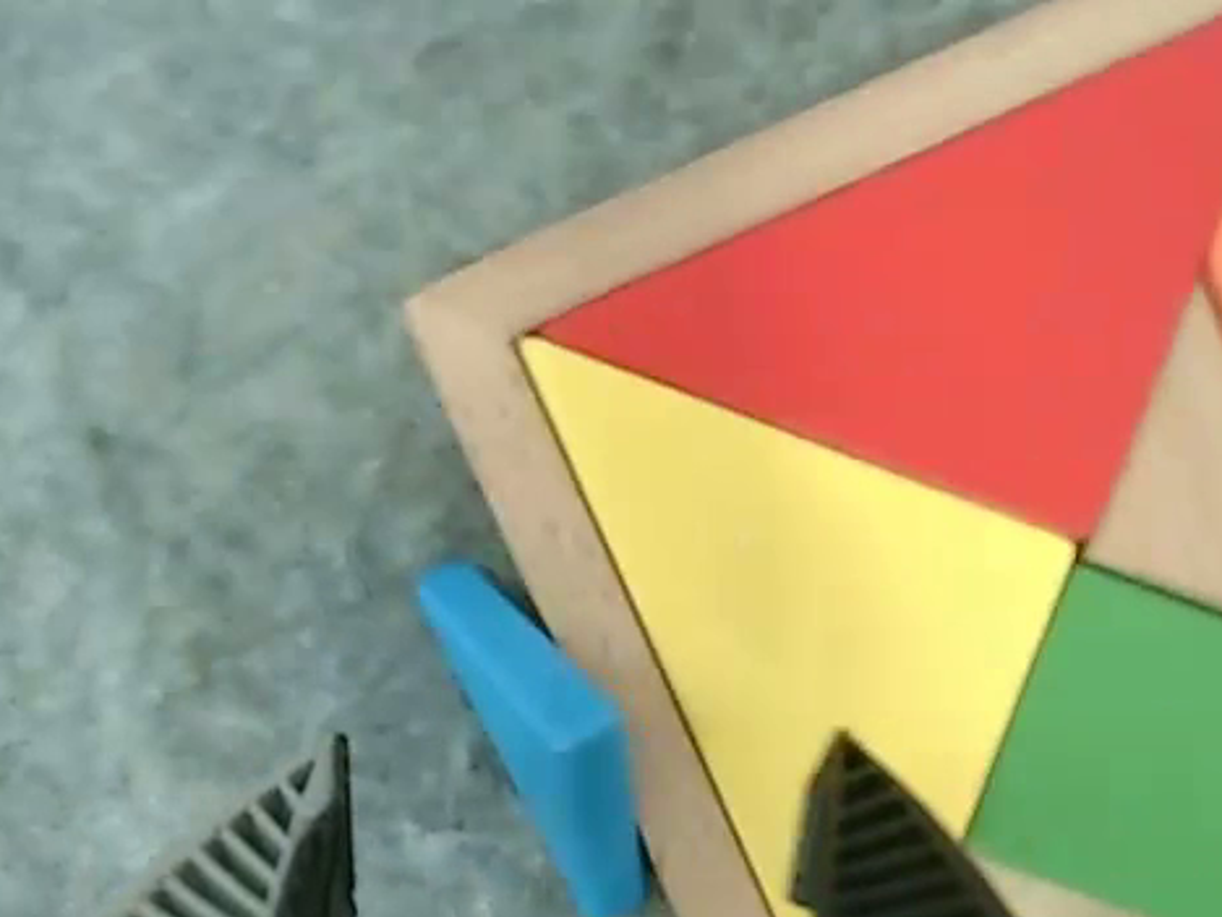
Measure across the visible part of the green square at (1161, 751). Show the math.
True size: about 3.3 cm
Opposite edges: (1105, 899), (1214, 613)
Apparent size = sqrt((1214 - 1105)^2 + (899 - 613)^2) = 306 px
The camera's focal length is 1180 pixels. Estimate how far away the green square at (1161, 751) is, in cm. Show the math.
Depth = focal length * true size / apparent size = 1180 * 3.3 / 306 = 12.7 cm
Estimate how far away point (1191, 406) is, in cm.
12.9
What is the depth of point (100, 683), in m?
0.134
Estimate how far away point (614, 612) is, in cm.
12.6
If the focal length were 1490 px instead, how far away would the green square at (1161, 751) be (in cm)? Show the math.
Depth = focal length * true size / apparent size = 1490 * 3.3 / 306 = 16.1 cm
